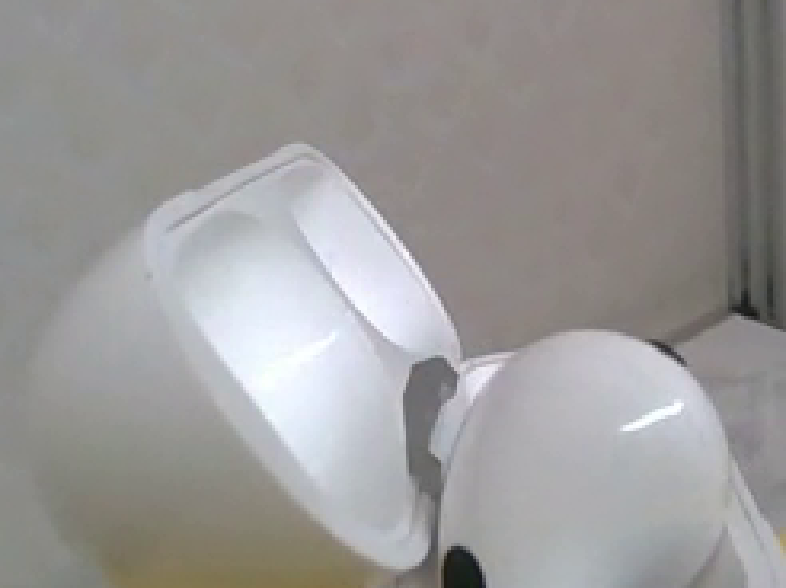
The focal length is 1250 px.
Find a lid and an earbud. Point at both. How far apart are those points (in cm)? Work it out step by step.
Lid: pixel (222, 372), depth ≈ 5.5 cm
Earbud: pixel (583, 503), depth ≈ 6.2 cm
Offset across the image ≈ 1.8 cm
Depth offset = 6.2 - 5.5 = 0.7 cm
Total distance = √(offset across the image² + depth offset²) = √(1.8² + 0.7²) = 1.9 cm
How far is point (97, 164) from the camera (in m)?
0.621
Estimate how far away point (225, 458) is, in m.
0.053
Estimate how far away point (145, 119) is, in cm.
63.3
